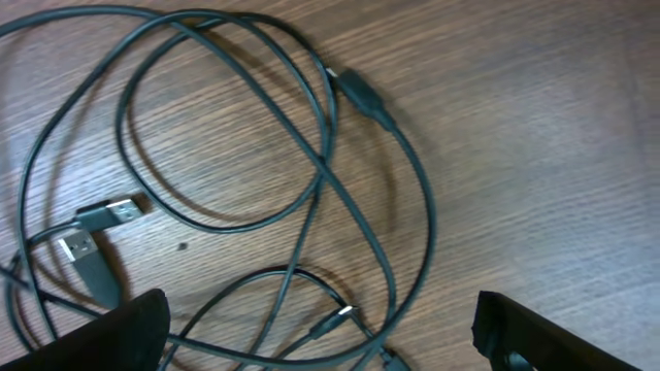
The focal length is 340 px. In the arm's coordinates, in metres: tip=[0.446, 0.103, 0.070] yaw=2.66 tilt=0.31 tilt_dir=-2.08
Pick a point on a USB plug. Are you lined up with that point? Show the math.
USB plug: pixel (104, 215)
Where the gripper would land: (326, 234)
Offset right in the image ≈ -0.112 m
Offset up in the image ≈ 0.011 m
Image right, in the arm's axes = (cos(yaw), sin(yaw)) = (cos(2.66), sin(2.66)) = (-0.886, 0.463)
Image up, in the arm's axes = (-sin(yaw), cos(yaw)) = (-0.463, -0.886)
Move = offset right × image right + offset up × image up = -0.112 × (-0.886, 0.463) + 0.011 × (-0.463, -0.886) = (0.094, -0.062) m
New position = tip + move = (0.446, 0.103) + (0.094, -0.062) = (0.540, 0.041) m
Length of the move = √(0.094² + (-0.062)²) = 0.113 m
Lined up (within 0.02 m)? 0.113 ≥ 0.02, so no
